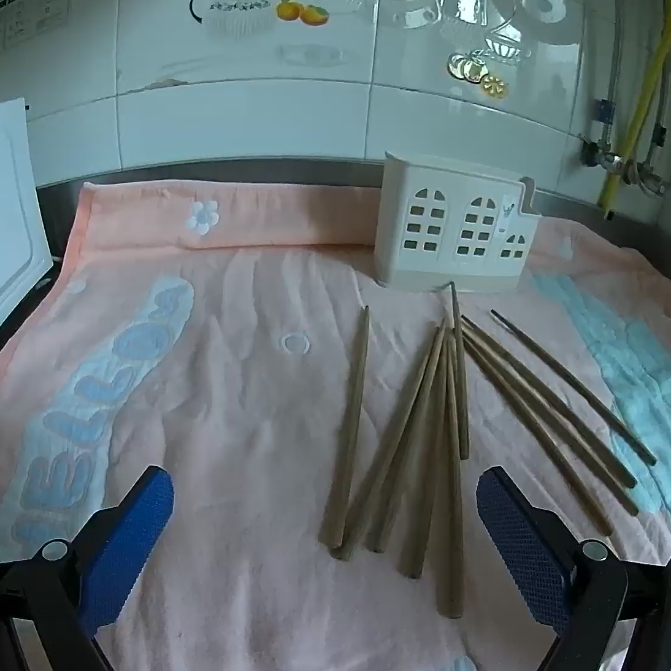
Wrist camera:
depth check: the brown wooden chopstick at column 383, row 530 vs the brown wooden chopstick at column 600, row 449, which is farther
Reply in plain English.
the brown wooden chopstick at column 600, row 449
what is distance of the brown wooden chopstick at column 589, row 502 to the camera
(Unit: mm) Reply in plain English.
About 203 millimetres.
